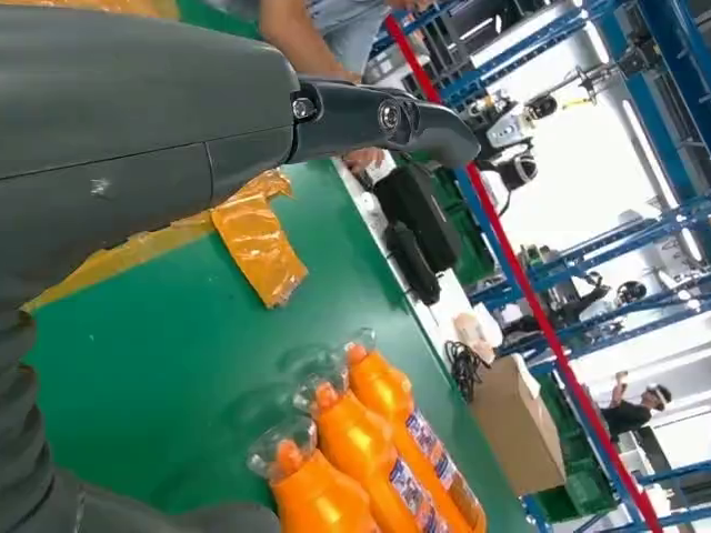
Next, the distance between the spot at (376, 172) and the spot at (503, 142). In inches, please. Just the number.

89.6

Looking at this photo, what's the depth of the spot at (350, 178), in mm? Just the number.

934

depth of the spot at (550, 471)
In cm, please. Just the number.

88.0

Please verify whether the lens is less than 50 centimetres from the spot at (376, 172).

no

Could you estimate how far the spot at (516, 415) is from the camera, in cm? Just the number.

88.5

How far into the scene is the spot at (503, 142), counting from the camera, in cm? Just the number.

304.1

